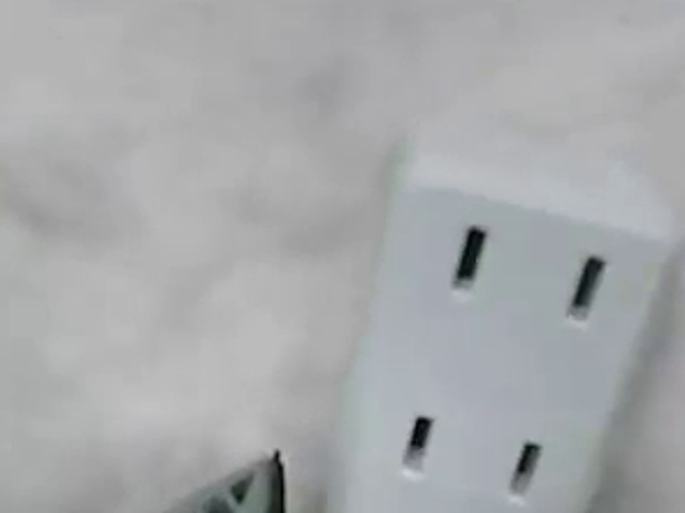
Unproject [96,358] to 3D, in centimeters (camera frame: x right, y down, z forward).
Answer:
(-3.2, 1.3, 13.7)

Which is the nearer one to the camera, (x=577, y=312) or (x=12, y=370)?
(x=577, y=312)

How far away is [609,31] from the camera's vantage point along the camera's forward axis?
0.393 feet

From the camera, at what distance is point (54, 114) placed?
0.419 ft

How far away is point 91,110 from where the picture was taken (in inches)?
5.00

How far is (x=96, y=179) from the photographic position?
13.0 cm

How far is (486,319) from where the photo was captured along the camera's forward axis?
0.391 ft

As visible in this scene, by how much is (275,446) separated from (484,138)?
0.162 feet

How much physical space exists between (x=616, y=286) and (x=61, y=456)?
77mm

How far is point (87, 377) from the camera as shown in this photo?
0.454ft

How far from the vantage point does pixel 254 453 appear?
0.140 meters

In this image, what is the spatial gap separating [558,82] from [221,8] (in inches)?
1.56

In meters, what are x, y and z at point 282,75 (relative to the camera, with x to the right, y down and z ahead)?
(-0.007, -0.021, 0.124)

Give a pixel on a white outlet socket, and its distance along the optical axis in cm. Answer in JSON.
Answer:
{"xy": [498, 384], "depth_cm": 12.1}

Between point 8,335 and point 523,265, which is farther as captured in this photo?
point 8,335

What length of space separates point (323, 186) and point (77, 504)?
5.8cm

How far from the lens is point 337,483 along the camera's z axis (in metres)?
0.130
